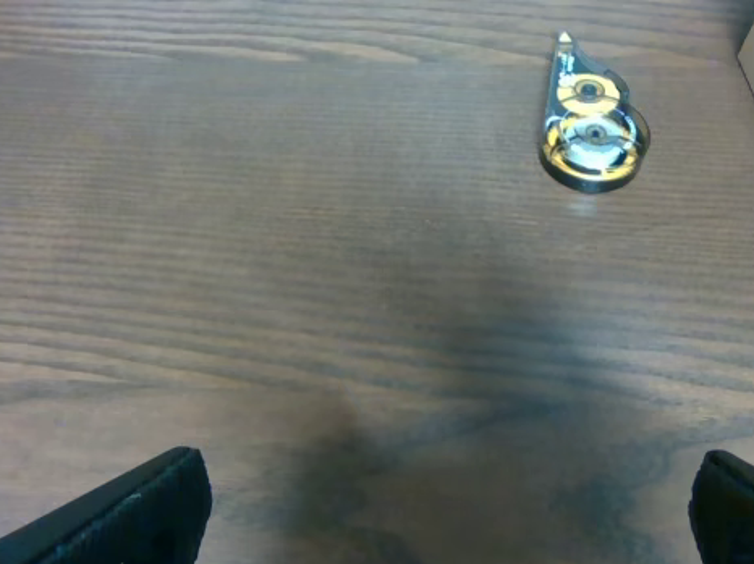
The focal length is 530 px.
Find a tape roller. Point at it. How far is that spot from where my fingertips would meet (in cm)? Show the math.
Where the fingertips would meet: pixel (441, 477), depth: about 9.5 cm
Tape roller: pixel (594, 144), depth: about 22.7 cm
Forward = object depth - fingertip depth = 22.7 - 9.5 = 13.2 cm
Right of the fingertips: about 6.5 cm
Down from the fingertips: about -9.7 cm
Total distance = sqrt(forward^2 + right^2 + down^2) = sqrt(13.2^2 + 6.5^2 + (-9.7)^2) = 17.6 cm
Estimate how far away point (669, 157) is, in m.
0.239
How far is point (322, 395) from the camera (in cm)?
18.8
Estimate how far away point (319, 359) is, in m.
0.194
